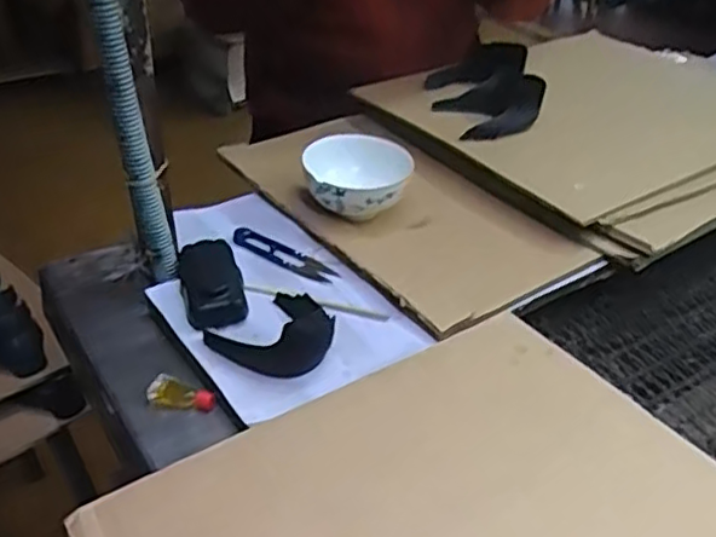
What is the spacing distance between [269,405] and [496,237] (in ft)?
1.01

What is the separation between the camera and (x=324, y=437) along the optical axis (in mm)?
496

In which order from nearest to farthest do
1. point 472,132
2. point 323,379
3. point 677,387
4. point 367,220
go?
point 323,379 < point 677,387 < point 367,220 < point 472,132

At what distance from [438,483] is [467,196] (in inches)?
15.73

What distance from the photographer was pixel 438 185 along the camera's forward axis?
2.676ft

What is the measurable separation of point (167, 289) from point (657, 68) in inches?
31.53

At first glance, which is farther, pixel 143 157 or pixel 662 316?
pixel 662 316

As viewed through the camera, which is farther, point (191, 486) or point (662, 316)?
point (662, 316)

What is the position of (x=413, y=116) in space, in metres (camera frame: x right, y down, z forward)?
(0.066, -0.183, 0.897)

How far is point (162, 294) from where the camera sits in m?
0.67

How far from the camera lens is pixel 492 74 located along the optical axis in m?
0.94

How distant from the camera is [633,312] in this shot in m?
0.78

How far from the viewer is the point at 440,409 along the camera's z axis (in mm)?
524

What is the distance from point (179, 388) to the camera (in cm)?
59.8

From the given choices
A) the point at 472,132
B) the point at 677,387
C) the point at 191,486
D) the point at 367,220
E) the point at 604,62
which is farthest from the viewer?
the point at 604,62

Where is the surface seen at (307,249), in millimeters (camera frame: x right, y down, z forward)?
(-50, -19, 746)

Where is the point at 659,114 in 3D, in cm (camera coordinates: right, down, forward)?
(38.7, -19.8, 95.5)

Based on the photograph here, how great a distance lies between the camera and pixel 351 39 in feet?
3.30

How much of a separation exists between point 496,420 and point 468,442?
0.03 m

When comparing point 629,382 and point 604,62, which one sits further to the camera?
point 604,62

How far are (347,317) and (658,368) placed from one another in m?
0.31

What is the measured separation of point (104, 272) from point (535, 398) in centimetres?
43.1

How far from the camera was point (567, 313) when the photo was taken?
2.532ft
